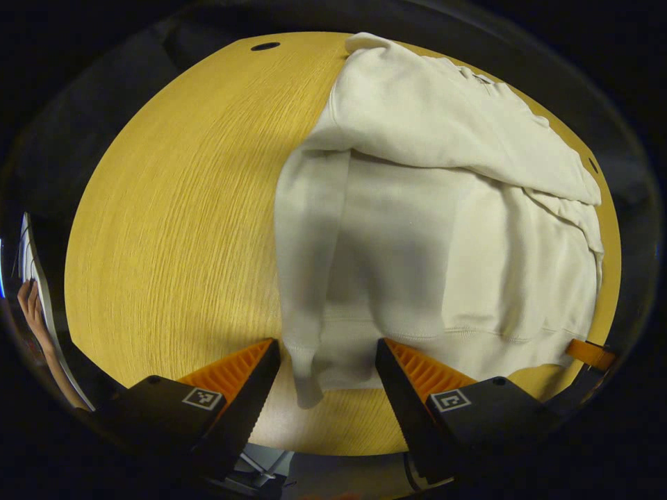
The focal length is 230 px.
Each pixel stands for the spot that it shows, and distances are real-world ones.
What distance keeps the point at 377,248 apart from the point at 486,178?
0.379ft

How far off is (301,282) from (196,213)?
0.11 meters

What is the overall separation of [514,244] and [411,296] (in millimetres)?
99

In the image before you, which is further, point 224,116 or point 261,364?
point 224,116

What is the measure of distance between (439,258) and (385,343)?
7.1 cm

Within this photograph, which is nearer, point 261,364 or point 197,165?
point 261,364

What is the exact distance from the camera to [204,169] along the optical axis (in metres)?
0.16

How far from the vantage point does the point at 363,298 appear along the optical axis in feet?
0.45

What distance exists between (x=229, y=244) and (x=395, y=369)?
5.71 inches

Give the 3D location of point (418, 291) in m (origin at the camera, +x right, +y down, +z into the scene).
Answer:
(0.054, 0.030, 0.131)

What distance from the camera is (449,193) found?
5.21 inches

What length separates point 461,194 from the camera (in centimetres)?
13.4

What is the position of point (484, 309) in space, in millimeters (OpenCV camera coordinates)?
(114, 50, 134)

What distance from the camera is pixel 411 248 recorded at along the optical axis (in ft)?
0.43

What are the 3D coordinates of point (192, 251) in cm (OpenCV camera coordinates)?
(-11.2, 0.0, 15.2)

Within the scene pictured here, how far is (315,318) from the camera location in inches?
5.15

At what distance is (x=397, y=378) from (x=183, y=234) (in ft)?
0.62

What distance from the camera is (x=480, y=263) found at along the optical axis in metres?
0.14

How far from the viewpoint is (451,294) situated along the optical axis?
13.6cm

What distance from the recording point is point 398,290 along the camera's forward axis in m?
0.13
